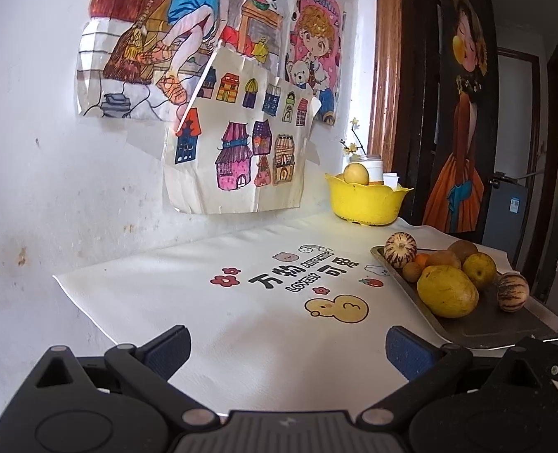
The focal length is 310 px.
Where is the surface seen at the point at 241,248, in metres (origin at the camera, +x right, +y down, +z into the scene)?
(-0.054, 0.032, 0.439)

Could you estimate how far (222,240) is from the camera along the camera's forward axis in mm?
463

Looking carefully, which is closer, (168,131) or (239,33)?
(168,131)

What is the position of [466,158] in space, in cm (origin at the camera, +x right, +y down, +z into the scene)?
(81.4, -31.7, 113.8)

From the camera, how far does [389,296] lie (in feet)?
1.055

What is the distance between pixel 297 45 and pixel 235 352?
0.591m

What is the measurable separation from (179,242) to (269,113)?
0.913 ft

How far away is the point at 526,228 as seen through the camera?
73.35 inches

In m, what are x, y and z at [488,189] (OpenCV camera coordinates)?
(1.106, -0.223, 1.342)

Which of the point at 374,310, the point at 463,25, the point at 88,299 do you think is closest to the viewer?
the point at 88,299

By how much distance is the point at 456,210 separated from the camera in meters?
1.176

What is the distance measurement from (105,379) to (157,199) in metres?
0.339

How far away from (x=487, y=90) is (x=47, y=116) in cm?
167.4

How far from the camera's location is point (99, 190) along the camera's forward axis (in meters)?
0.312

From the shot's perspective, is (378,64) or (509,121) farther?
(509,121)

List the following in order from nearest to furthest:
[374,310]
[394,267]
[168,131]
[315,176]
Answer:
[374,310] < [168,131] < [394,267] < [315,176]

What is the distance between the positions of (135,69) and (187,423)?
0.379 metres

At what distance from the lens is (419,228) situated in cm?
71.1

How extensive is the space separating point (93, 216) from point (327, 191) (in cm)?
59.2

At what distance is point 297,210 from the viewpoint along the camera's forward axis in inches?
26.98

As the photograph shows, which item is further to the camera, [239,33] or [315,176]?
[315,176]

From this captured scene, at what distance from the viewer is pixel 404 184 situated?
0.957 metres

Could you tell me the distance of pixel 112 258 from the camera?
0.341 metres
